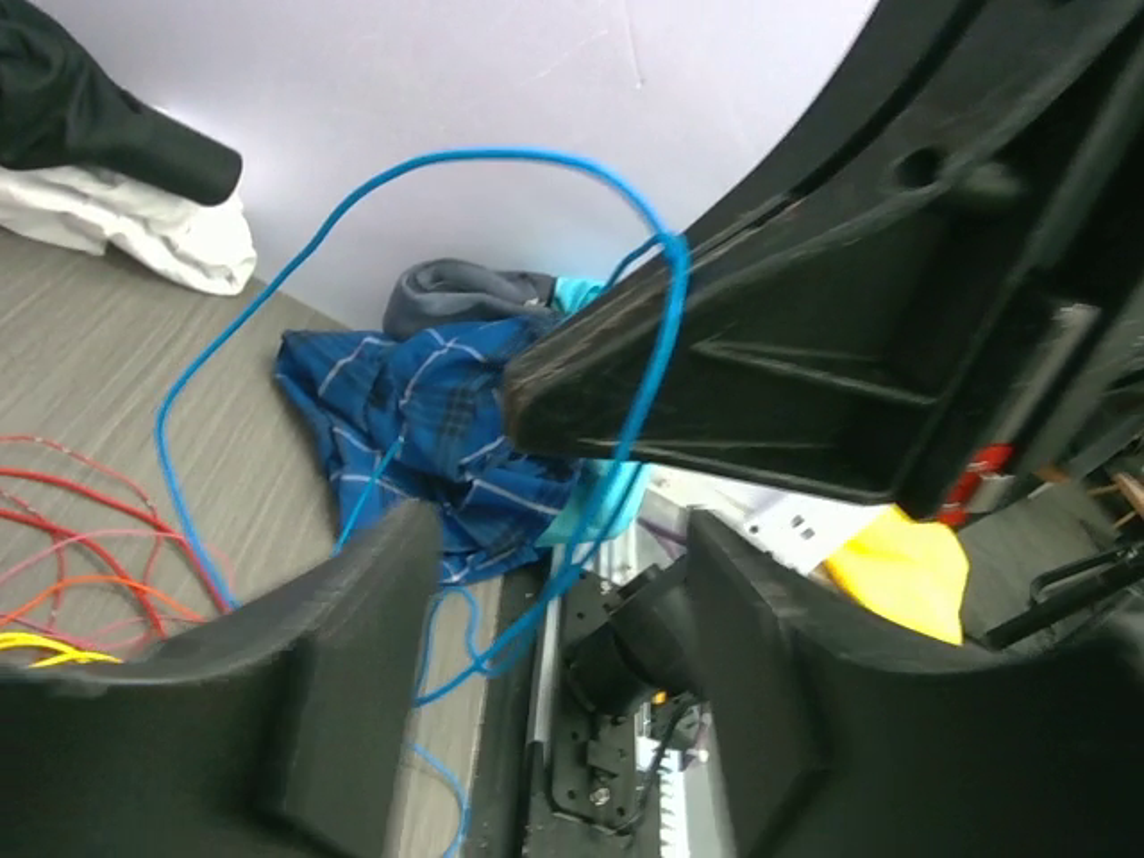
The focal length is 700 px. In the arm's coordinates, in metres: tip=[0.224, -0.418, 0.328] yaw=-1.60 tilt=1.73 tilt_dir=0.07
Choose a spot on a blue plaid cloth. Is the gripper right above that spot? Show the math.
Blue plaid cloth: pixel (367, 388)
Where the gripper would land: (558, 518)
Offset right in the image ≈ -0.017 m
Offset up in the image ≈ 0.324 m
Image right, in the arm's axes = (cos(yaw), sin(yaw)) = (cos(-1.60), sin(-1.60)) = (-0.029, -1.000)
Image up, in the arm's axes = (-sin(yaw), cos(yaw)) = (1.000, -0.029)
Move = offset right × image right + offset up × image up = -0.017 × (-0.029, -1.000) + 0.324 × (1.000, -0.029) = (0.324, 0.008) m
New position = tip + move = (0.224, -0.418) + (0.324, 0.008) = (0.548, -0.410) m
Length of the move = √(0.324² + 0.008²) = 0.324 m
Lined up (within 0.02 m)? 0.324 ≥ 0.02, so no
